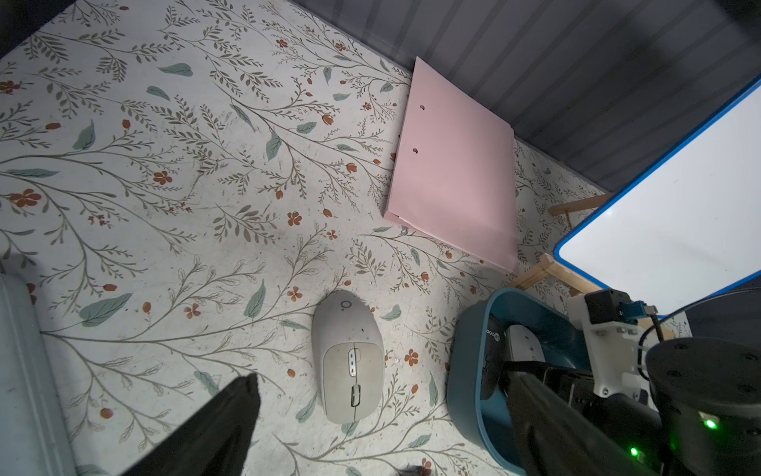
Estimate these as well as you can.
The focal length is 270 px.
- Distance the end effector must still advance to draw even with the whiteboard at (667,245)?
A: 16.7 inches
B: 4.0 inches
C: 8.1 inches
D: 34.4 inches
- C
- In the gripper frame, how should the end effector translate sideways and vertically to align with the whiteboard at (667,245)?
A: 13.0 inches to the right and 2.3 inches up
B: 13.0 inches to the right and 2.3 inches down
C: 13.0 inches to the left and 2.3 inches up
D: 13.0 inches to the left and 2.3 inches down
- B
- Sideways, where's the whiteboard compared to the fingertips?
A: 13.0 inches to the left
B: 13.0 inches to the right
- B
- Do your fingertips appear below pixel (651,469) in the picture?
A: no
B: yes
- A
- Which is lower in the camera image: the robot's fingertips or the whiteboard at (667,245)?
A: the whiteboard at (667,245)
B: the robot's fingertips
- B
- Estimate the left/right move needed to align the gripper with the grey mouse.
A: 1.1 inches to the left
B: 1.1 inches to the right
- A
